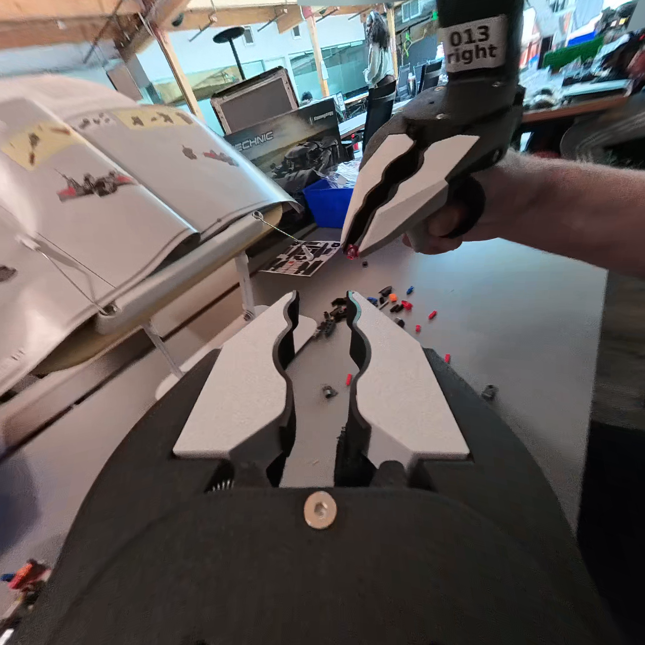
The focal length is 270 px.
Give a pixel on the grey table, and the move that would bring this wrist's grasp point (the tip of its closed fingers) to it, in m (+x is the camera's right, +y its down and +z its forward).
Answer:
(488, 314), offset (0.215, 0.005, 0.199)

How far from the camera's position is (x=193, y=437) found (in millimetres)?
65

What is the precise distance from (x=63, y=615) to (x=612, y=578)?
0.884ft

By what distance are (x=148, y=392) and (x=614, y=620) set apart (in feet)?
1.650

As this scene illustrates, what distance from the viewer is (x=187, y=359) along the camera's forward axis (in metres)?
0.447

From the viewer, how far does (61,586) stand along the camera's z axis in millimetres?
44

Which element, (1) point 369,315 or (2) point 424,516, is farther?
(1) point 369,315

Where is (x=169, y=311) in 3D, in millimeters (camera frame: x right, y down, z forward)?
(-340, -25, 602)

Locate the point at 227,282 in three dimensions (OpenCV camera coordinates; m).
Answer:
(-0.226, -0.096, 0.642)

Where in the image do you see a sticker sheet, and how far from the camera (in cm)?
(303, 258), 62.8 cm

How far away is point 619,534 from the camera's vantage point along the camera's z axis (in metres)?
0.176

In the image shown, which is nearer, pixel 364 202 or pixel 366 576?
pixel 366 576

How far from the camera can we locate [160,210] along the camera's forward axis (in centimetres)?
26.2

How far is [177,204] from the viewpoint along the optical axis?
0.953ft

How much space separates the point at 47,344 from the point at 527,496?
0.289 meters

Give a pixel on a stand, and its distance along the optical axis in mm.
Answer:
(191, 276), 284 mm

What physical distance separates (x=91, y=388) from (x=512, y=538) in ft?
1.952

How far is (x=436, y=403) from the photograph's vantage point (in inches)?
2.91

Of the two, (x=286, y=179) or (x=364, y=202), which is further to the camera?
(x=286, y=179)

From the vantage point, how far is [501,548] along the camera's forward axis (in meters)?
0.045
